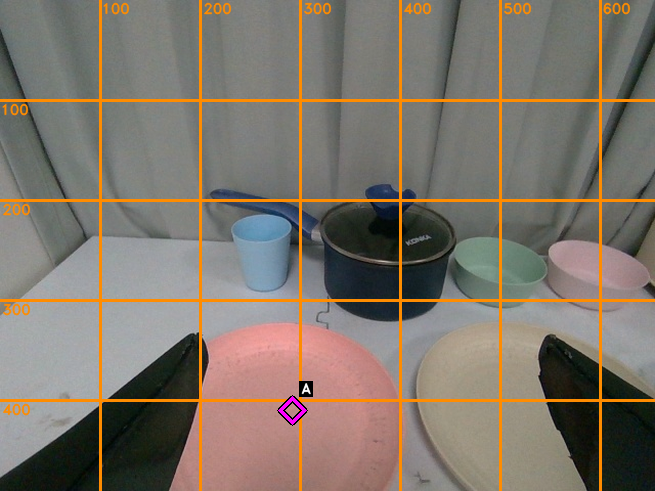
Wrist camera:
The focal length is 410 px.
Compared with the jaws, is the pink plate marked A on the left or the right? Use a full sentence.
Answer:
Relative to the gripper, the pink plate marked A is on the left.
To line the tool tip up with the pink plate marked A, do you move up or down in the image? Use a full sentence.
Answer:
In the camera picture, the jaws need to travel toward the pink plate marked A by going down.
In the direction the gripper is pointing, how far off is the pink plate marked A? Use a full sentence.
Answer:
The remaining forward travel before the fingers are even with the pink plate marked A is 181 millimeters.
